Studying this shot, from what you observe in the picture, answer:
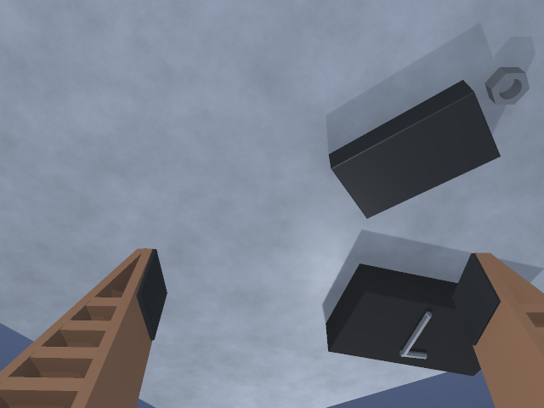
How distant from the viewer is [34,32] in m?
0.31

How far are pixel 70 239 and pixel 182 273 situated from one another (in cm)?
13.2

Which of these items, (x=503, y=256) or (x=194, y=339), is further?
(x=194, y=339)

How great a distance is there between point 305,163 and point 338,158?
36 millimetres

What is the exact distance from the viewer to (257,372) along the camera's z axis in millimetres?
616

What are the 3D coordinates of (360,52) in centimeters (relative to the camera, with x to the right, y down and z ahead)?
(7.0, -11.9, 31.4)

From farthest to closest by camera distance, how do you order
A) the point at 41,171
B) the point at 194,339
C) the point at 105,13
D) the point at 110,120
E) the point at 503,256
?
1. the point at 194,339
2. the point at 503,256
3. the point at 41,171
4. the point at 110,120
5. the point at 105,13

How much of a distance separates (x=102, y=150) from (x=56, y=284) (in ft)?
0.74

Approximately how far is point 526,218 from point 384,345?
21.6 cm

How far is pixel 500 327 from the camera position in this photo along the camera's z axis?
0.09 metres

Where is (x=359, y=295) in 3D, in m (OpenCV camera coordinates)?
(0.097, 0.101, 0.439)

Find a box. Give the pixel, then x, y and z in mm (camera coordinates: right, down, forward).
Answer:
(416,150), at (122, -45, 337)

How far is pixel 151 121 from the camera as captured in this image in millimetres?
356

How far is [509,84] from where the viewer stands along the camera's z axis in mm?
326

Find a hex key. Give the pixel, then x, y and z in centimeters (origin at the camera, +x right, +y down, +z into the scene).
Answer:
(413, 339), at (16.6, 15.9, 46.7)

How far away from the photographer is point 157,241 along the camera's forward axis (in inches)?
17.64

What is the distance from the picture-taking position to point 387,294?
0.43m

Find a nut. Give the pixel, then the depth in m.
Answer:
(513, 91), 0.323 m

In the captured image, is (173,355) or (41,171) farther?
(173,355)

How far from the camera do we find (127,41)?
0.31m
